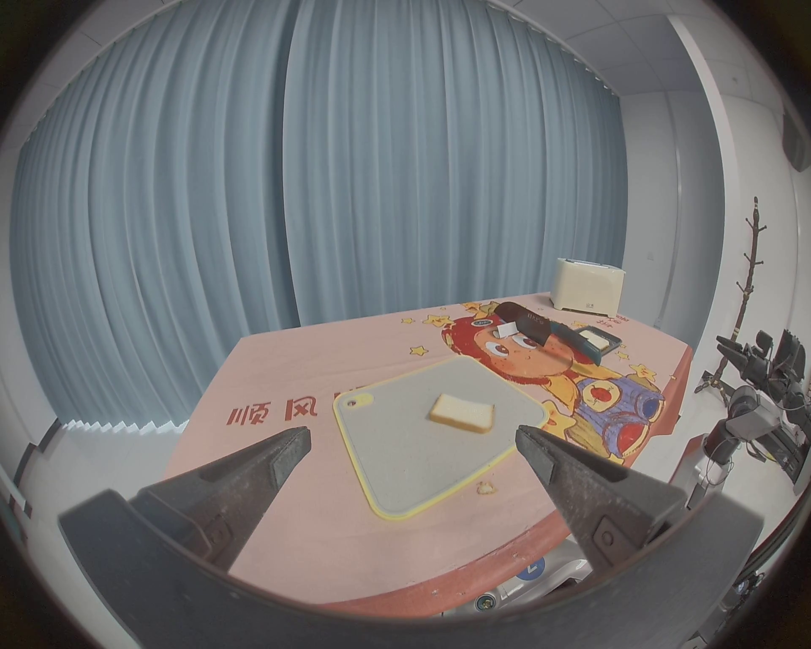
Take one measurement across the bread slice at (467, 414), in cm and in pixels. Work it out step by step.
Actual size ~ 7.9 cm
Edges: (432, 406), (493, 420)
Size in the image = sqrt((493 - 432)**2 + (420 - 406)**2) = 63 px
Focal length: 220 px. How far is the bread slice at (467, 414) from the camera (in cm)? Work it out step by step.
Depth = focal length * actual size / size in the image = 220 * 7.9 / 63 = 27.6 cm
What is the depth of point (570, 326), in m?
0.520
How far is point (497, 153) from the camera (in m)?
1.036
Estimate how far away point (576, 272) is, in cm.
57.5
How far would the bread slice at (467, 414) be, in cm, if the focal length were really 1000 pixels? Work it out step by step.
Depth = focal length * actual size / size in the image = 1000 * 7.9 / 63 = 125.4 cm
